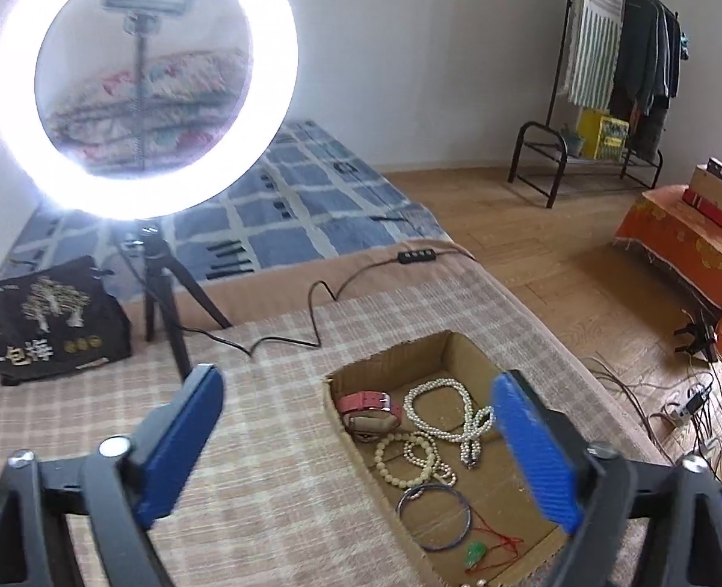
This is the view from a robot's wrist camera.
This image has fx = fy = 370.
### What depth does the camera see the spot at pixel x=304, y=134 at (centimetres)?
Depth: 124.8 cm.

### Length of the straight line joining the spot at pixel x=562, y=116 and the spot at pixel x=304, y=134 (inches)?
Looks like 62.0 in.

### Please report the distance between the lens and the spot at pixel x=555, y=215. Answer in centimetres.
I'd say 162.6 cm.

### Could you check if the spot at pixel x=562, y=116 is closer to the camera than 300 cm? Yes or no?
Yes

